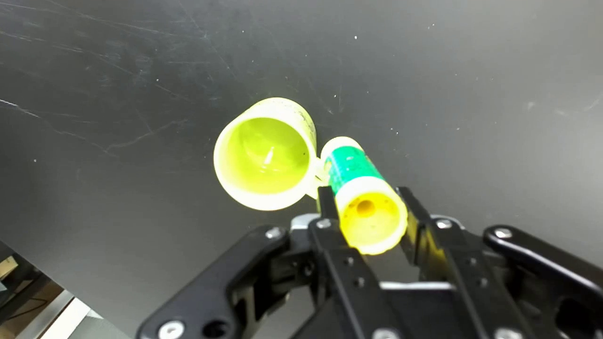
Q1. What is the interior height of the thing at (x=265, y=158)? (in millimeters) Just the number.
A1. 91

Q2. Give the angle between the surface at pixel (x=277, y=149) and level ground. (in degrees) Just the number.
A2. 1

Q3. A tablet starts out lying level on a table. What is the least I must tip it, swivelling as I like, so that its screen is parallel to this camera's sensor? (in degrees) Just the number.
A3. 20

